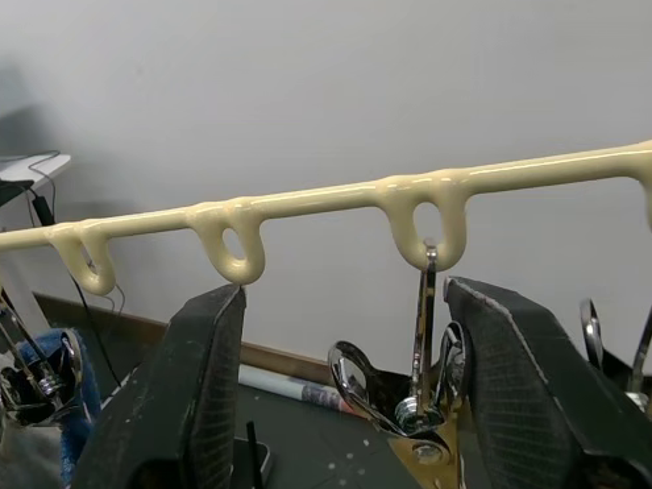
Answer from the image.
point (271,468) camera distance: 1029mm
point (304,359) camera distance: 1140mm
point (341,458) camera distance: 1040mm
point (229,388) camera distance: 79mm
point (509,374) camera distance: 77mm
